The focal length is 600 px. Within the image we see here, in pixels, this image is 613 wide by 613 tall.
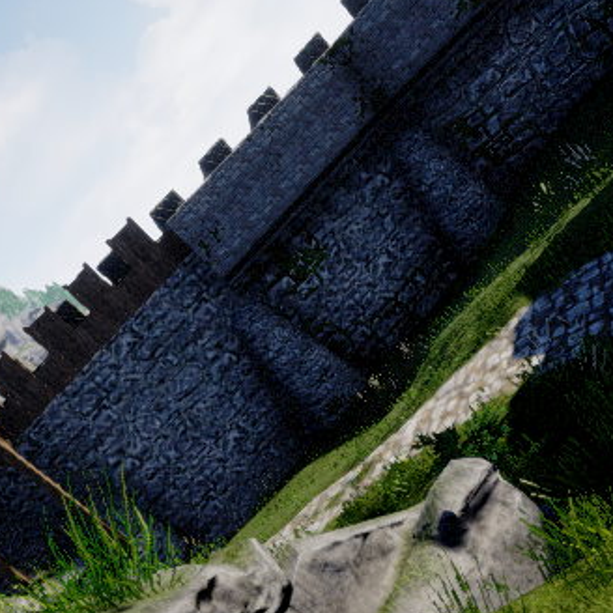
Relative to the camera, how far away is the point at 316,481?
667 inches

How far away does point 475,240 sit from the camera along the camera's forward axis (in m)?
22.0

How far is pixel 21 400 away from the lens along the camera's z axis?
19.1 meters

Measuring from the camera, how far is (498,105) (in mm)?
21706

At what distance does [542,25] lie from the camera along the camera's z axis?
20.4m

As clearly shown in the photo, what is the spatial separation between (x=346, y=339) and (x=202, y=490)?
764 cm

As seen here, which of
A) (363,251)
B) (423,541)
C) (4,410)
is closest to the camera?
(423,541)

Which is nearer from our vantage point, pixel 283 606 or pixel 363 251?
pixel 283 606

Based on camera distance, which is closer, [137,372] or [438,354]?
[438,354]

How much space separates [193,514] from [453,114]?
1664cm

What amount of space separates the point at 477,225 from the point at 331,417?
328 inches

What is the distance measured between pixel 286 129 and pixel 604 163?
9888 millimetres

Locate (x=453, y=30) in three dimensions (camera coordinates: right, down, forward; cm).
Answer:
(445, -827, 2061)

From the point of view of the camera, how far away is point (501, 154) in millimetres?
22370

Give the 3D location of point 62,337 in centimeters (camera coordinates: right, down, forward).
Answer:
(-810, 109, 1949)

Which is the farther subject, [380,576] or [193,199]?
[193,199]

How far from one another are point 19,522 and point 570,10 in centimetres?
2356

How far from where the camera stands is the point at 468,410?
10543 millimetres

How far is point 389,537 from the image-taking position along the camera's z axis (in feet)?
15.7

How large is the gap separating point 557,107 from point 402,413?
1297 centimetres

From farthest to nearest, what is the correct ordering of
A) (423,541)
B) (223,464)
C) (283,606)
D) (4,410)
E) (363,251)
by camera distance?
1. (363,251)
2. (223,464)
3. (4,410)
4. (423,541)
5. (283,606)

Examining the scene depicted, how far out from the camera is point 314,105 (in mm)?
21560

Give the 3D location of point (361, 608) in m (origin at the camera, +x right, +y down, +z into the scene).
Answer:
(0.43, 2.34, 4.33)
